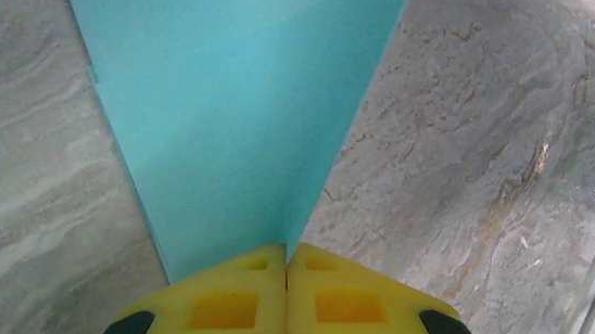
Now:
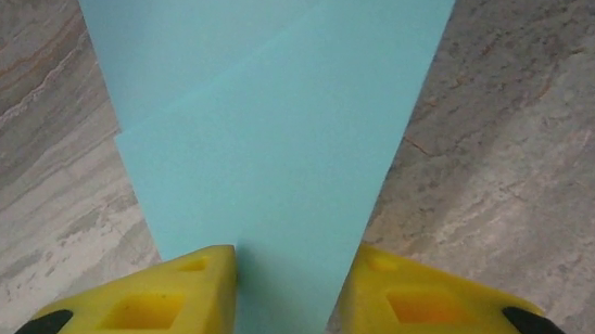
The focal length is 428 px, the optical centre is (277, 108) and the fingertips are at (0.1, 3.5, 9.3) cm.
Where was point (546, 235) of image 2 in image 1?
[392, 267]
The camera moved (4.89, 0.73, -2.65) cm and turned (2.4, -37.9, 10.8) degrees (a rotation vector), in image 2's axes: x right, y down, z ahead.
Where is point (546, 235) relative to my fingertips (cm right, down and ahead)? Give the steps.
Same point in image 1: (392, 267)
Lens distortion: small
With the camera's turn undone = (392, 267) rotated by (-2.4, 37.9, -10.8) degrees = (917, 321)
Shift in x = 917 - 546 = 371 px
Pixels from centre = 917 - 277 = 640 px
Depth = (focal length · move right - pixels from centre · move ahead) / shift = (428 · 4.89 - 640 · (-2.65)) / 371 = (2092.92 - (-1696)) / 371 = 3788.92 / 371 = 10.2 cm
Right of the camera = (x - centre x) · depth / focal length = (546 - 277) · 10.2 / 428 = 6.4 cm
Down from the camera = (y - centre y) · depth / focal length = (235 - 108) · 10.2 / 428 = 3.0 cm
Offset = (right, down, depth) - fingertips = (6.4, 3.0, 10.2) - (0.1, 3.5, 9.3) = (6.3, -0.5, 0.9) cm
Between the fingers? no
